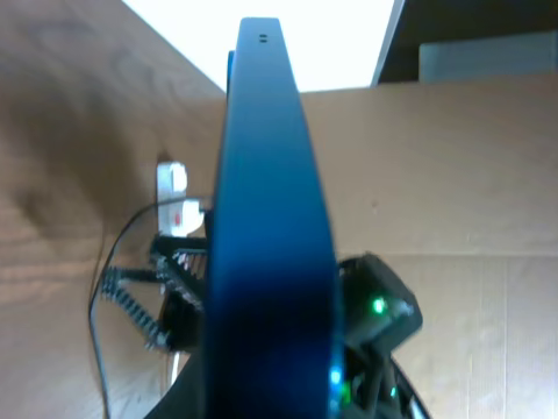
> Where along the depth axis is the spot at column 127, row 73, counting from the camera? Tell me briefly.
Roughly 492 millimetres from the viewpoint.
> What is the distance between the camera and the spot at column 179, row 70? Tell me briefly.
The depth is 662 millimetres.
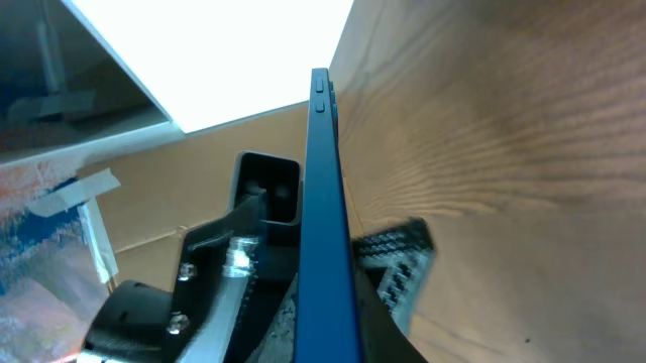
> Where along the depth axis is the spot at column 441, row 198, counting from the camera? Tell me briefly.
Roughly 432 millimetres from the viewpoint.
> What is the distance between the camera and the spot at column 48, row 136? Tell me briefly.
The depth is 823 millimetres.
